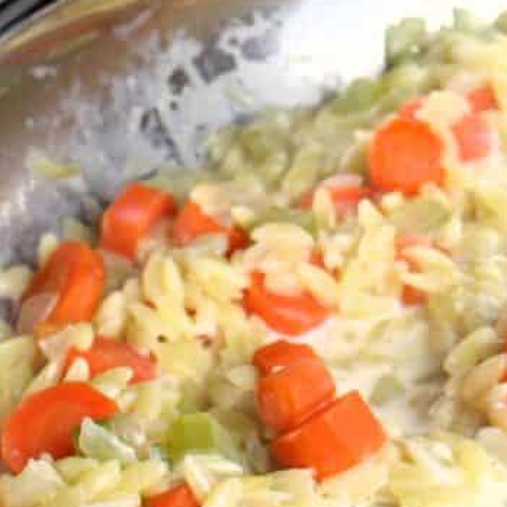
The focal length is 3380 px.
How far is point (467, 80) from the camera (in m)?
0.592
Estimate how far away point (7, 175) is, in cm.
55.7
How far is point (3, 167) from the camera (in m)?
0.556
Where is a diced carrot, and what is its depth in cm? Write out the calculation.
Pixel: (330, 439)
Edges: (275, 462), (379, 419)
Size in the image = sqrt((379 - 275)^2 + (462 - 419)^2) = 113 px
True size: about 1.7 cm
Distance from the camera = focal length * true size / size in the image = 3380 * 1.7 / 113 = 50.8 cm
